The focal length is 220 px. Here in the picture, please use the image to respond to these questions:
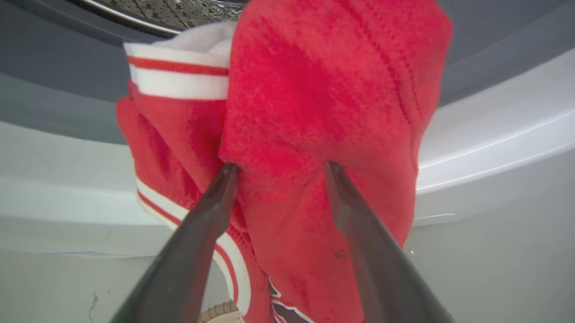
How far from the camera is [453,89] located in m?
0.096

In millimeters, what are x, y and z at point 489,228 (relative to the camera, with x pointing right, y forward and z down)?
(380, 403, 136)

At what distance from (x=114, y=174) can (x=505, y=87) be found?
229 mm

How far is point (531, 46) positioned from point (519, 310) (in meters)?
0.482

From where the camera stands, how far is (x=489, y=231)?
1.315 feet

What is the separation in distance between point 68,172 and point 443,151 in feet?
0.831

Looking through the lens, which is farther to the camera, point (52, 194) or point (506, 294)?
point (506, 294)

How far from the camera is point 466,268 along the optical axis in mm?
371

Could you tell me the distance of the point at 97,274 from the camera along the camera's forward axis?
376 millimetres

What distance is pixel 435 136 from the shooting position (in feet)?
0.443

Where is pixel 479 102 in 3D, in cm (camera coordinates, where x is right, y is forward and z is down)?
(9.5, 10.7, -2.7)

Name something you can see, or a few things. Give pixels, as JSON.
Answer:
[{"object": "hanging red garment", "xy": [314, 90]}]

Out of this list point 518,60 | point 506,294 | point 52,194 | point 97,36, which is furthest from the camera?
point 506,294

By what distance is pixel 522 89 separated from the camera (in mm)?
100

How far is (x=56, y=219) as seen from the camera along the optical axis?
0.154m

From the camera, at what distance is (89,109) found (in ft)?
0.319

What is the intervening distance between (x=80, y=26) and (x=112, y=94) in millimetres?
53
